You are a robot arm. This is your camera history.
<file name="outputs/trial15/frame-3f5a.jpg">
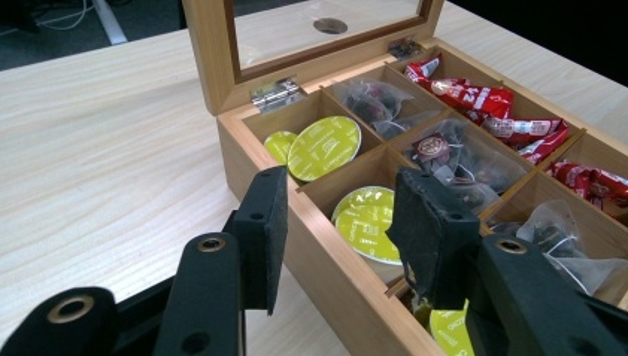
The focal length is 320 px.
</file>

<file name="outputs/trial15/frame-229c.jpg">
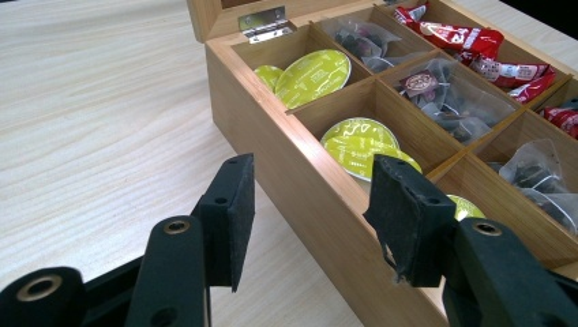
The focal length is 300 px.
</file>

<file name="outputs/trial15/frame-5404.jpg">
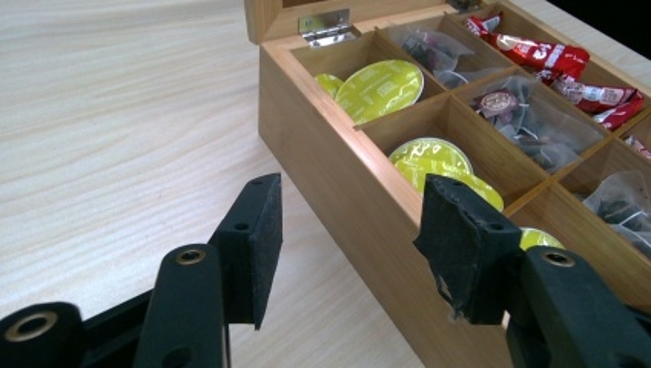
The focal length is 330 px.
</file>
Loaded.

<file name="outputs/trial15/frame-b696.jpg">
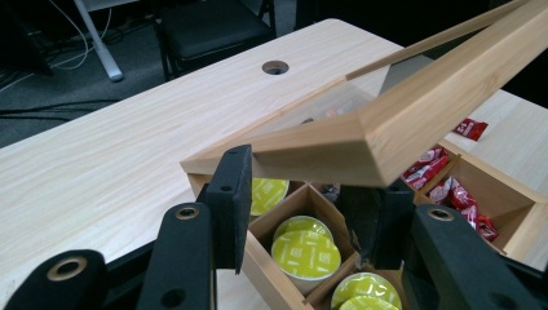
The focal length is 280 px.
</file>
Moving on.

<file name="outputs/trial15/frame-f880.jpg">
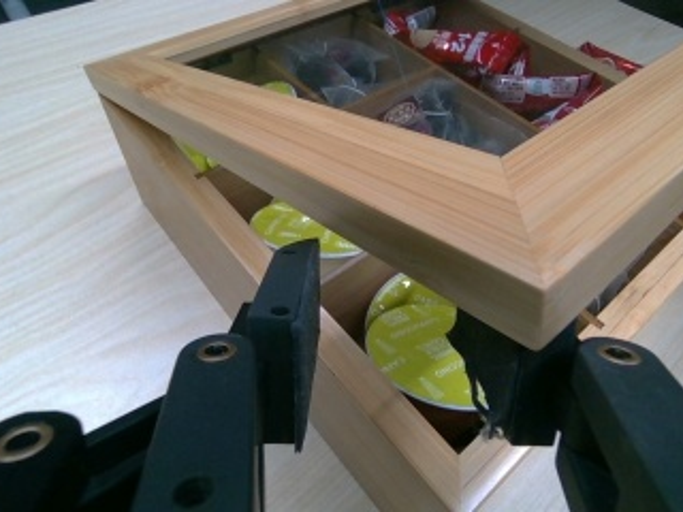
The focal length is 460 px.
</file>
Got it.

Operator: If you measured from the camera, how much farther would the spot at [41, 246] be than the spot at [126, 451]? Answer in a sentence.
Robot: The spot at [41, 246] sits deeper in the scene than the spot at [126, 451], by 187 mm.
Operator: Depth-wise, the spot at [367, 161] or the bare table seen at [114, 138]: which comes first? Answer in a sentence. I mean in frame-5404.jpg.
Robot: Looking at the spot at [367, 161] and the bare table seen at [114, 138], what sits nearer the lens is the spot at [367, 161].
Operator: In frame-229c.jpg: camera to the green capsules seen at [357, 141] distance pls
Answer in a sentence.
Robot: The green capsules seen at [357, 141] appear at a camera distance of 177 mm.
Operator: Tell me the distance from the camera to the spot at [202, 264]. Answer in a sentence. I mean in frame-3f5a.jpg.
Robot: Looking through the camera, the spot at [202, 264] is about 67 mm away.
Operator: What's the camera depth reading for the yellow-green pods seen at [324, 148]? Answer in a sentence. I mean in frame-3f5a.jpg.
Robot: In camera coordinates, the yellow-green pods seen at [324, 148] have a depth of 210 mm.
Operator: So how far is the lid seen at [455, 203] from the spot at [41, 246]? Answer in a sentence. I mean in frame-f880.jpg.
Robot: The lid seen at [455, 203] and the spot at [41, 246] sit about 252 mm from each other.
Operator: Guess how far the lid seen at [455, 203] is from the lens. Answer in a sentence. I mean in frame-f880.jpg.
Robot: Along the camera's viewing axis, the lid seen at [455, 203] is 80 mm out.
